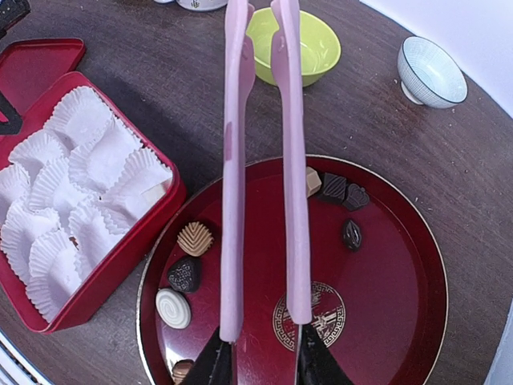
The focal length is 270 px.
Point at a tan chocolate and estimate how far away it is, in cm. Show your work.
Position in the image: (195, 238)
Edge pixels: (184, 227), (206, 250)
Apparent span = √((206 - 184)² + (250 - 227)²) = 32 px
Real span ≈ 2.7 cm
Distance from the camera = focal length · real span / apparent span = 270 · 2.7 / 32 = 22.8 cm
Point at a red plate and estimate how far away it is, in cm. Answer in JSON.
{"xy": [380, 298], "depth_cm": 24.2}
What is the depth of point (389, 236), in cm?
26.1
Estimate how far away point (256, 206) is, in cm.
25.3
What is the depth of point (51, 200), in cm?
21.3
